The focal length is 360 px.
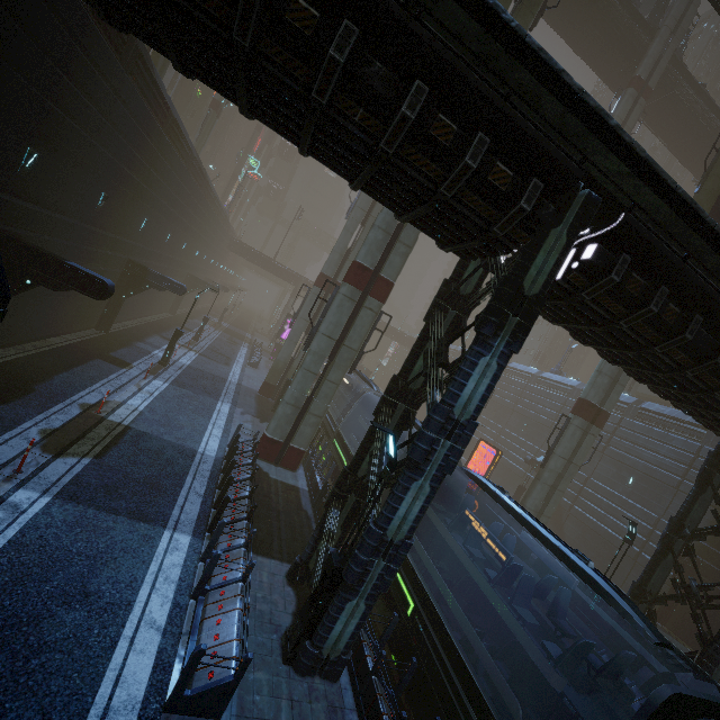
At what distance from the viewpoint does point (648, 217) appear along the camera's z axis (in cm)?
745

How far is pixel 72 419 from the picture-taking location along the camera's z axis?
12.6 m

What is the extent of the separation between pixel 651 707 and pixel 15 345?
22.3m

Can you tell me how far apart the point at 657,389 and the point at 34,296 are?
23.6 meters

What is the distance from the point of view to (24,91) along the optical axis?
390 inches

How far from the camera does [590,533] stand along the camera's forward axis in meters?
29.7

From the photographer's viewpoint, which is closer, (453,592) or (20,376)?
(453,592)

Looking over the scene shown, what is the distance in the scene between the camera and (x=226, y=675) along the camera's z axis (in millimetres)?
6438

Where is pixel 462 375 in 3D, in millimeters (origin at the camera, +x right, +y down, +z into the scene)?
(2153, 318, 7531)

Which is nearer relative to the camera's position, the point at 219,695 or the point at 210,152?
the point at 219,695

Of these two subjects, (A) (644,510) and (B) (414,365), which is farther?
(A) (644,510)

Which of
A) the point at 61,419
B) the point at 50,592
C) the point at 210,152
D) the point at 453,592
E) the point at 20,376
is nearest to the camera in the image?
the point at 50,592

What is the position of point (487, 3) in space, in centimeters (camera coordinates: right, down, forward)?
(180, -501, 506)

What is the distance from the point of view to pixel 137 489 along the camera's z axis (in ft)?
35.6

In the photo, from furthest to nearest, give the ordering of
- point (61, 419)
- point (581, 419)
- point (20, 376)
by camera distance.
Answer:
point (581, 419), point (20, 376), point (61, 419)

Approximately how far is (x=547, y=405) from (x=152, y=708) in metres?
40.5

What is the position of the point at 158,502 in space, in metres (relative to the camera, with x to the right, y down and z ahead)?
(-6.04, 4.26, 10.77)

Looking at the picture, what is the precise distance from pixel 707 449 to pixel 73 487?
3584 cm

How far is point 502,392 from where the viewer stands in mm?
45812

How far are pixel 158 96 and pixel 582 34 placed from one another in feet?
124

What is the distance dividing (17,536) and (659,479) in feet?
118

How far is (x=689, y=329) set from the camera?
26.9ft

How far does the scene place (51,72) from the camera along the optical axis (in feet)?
34.3
